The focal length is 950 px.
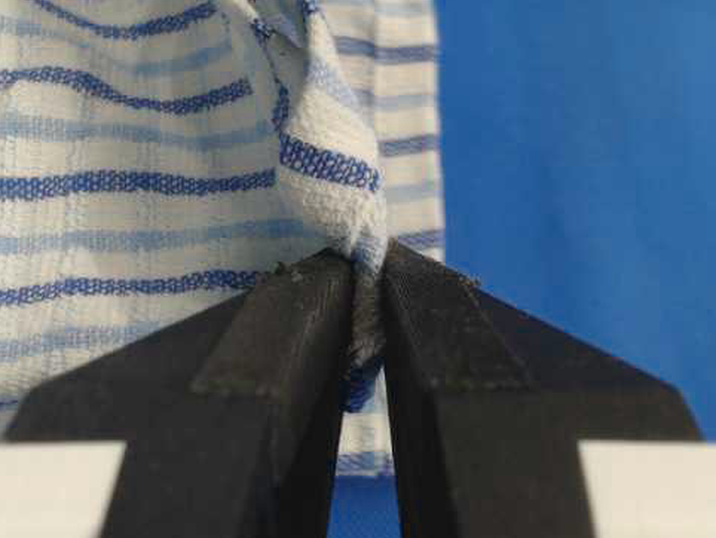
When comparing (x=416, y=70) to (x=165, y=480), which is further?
(x=416, y=70)

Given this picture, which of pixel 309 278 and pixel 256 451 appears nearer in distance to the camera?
pixel 256 451

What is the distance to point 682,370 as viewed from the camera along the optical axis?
238 millimetres

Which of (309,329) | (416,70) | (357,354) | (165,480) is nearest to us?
(165,480)

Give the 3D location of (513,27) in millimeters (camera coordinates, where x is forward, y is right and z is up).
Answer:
(262, 43, 67)

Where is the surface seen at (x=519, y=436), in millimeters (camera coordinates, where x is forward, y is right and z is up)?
(86, 15, -15)

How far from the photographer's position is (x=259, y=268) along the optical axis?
20.7 cm

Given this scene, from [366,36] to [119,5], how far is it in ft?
0.203

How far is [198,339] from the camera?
0.108 m

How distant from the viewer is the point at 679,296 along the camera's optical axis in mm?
245

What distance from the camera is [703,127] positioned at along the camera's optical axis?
0.263m

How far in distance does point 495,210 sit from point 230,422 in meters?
0.169

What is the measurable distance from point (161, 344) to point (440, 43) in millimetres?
170

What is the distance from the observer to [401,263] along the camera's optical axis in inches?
5.71

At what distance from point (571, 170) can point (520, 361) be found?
158mm

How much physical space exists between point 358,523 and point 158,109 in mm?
105

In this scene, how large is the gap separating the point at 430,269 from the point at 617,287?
11.5cm

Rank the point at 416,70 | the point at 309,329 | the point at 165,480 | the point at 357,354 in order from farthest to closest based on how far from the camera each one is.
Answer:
the point at 416,70 > the point at 357,354 > the point at 309,329 > the point at 165,480

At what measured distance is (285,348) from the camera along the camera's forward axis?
0.330 feet

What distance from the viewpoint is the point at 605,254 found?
0.804 feet

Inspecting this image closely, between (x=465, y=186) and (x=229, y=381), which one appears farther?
(x=465, y=186)

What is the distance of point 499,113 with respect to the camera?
25.2cm

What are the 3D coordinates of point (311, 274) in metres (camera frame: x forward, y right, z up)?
(0.131, -0.006, -0.001)
